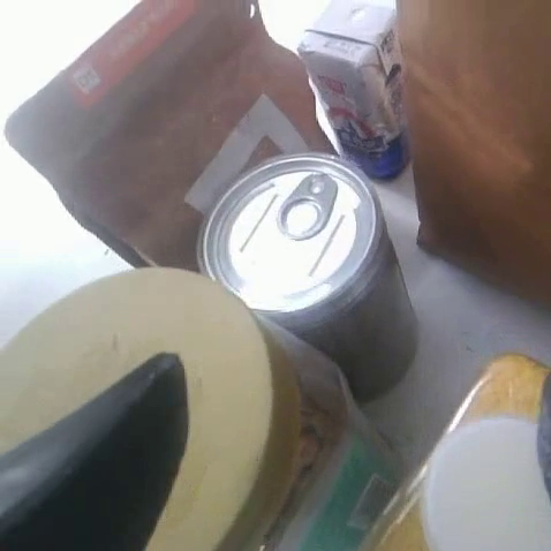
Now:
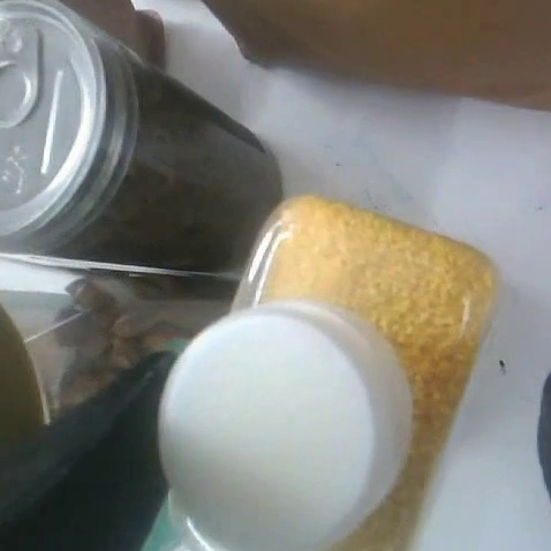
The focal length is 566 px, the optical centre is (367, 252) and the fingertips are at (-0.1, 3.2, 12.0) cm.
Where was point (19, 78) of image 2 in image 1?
[313, 209]
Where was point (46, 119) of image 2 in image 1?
[323, 242]
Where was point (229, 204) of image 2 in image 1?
[389, 348]
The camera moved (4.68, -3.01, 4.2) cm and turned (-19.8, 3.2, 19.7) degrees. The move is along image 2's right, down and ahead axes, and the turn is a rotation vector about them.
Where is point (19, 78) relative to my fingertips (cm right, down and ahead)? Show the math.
Same point in image 1: (313, 209)
Lens distortion: small
With the camera's turn undone = (313, 209) rotated by (19.8, -3.2, -19.7) degrees = (227, 31)
Shift in x = 227 - 19 = 208 px
Pixels from centre = 227 - 367 = -140 px
Depth = (focal length × move right - pixels from centre × move ahead) / shift = (566 × 4.68 - (-140) × 4.2) / 208 = (2648.88 - (-588)) / 208 = 3236.88 / 208 = 15.6 cm
Right of the camera = (x - centre x) × depth / focal length = (19 - 367) × 15.6 / 566 = -9.6 cm
Down from the camera = (y - centre y) × depth / focal length = (78 - 252) × 15.6 / 566 = -4.8 cm
Offset = (right, down, depth) - fingertips = (-9.6, -4.8, 15.6) - (-0.1, 3.2, 12.0) = (-9.5, -8.0, 3.6) cm
Between the fingers? no
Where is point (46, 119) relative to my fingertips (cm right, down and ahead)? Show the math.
Same point in image 1: (323, 242)
Lens distortion: small
With the camera's turn undone = (323, 242) rotated by (19.8, -3.2, -19.7) degrees = (252, 63)
Shift in x = 252 - 46 = 206 px
Pixels from centre = 252 - 367 = -115 px
Depth = (focal length × move right - pixels from centre × move ahead) / shift = (566 × 4.68 - (-115) × 4.2) / 206 = (2648.88 - (-483)) / 206 = 3131.88 / 206 = 15.2 cm
Right of the camera = (x - centre x) × depth / focal length = (46 - 367) × 15.2 / 566 = -8.6 cm
Down from the camera = (y - centre y) × depth / focal length = (119 - 252) × 15.2 / 566 = -3.6 cm
Offset = (right, down, depth) - fingertips = (-8.6, -3.6, 15.2) - (-0.1, 3.2, 12.0) = (-8.5, -6.8, 3.2) cm
Between the fingers? no
